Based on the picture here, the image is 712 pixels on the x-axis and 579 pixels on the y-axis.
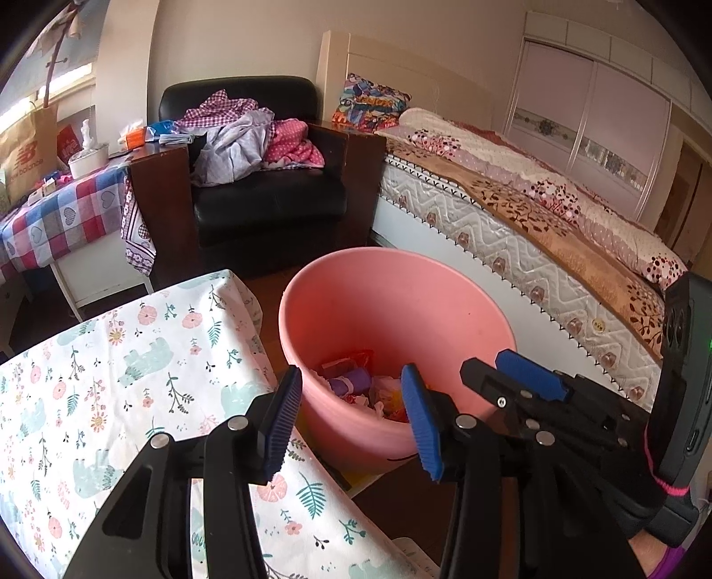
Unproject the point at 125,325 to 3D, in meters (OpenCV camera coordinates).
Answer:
(-0.241, 0.024, 0.215)

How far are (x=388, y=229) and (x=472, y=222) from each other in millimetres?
431

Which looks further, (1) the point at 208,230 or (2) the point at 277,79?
(2) the point at 277,79

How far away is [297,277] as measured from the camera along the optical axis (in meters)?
0.256

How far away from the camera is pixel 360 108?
1.202 metres

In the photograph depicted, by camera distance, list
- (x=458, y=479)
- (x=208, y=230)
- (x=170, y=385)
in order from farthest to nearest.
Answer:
(x=208, y=230) > (x=170, y=385) > (x=458, y=479)

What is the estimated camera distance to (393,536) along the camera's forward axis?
0.440 meters

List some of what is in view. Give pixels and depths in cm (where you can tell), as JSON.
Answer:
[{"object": "floral cloth", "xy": [111, 379]}, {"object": "black armchair", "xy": [266, 191], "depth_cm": 84.5}, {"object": "bed", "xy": [534, 213], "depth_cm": 70.2}, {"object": "pink bin", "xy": [401, 303], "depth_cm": 35.6}, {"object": "checked-cloth side table", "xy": [66, 213]}]

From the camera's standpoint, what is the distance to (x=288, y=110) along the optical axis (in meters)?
1.090

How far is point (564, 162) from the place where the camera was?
1.909 meters

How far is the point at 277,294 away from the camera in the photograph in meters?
0.978

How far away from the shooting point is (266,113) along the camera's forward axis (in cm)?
89.3

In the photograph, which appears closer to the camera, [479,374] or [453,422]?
[453,422]

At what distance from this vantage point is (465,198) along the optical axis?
80.1 centimetres

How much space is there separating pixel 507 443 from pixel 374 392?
320 mm

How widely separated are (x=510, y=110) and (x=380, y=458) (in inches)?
132.74

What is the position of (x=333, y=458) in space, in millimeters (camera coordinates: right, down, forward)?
(-25, 191, 299)

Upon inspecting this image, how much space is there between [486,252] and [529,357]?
379 mm
